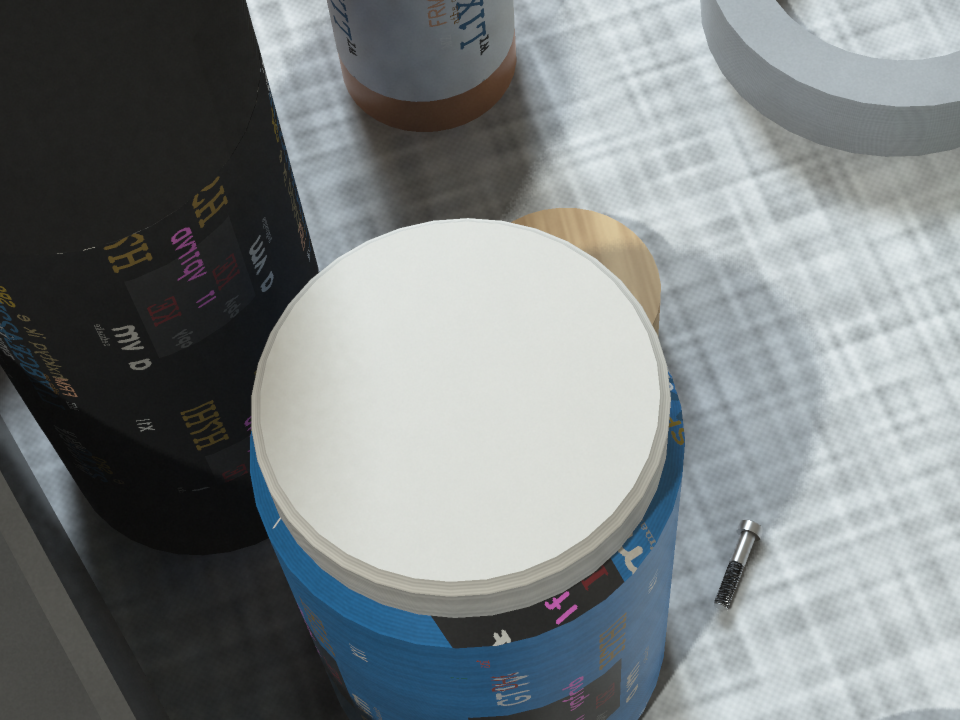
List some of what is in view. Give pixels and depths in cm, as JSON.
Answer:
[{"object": "bolt", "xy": [737, 562], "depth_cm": 45.0}]

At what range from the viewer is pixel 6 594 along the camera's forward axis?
0.46 meters

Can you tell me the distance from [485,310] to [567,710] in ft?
0.30

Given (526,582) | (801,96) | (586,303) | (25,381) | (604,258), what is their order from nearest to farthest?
(526,582), (586,303), (25,381), (604,258), (801,96)

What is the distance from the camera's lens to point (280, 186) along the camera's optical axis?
370 millimetres

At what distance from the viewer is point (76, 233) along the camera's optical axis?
326 millimetres

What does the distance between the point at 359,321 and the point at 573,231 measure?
14.2cm

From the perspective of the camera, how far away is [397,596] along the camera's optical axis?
320 millimetres

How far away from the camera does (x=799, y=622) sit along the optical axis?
0.45 metres

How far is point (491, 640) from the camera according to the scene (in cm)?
32.9

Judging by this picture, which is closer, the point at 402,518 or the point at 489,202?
the point at 402,518

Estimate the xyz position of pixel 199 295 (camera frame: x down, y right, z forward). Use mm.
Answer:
(-13, -55, 360)

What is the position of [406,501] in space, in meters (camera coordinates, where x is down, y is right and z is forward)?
(0.025, -0.013, 0.322)

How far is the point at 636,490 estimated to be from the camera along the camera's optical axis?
12.64 inches

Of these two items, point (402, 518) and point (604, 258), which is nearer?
point (402, 518)

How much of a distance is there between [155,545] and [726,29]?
0.21 meters

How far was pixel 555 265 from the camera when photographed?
342mm

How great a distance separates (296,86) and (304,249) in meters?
0.14
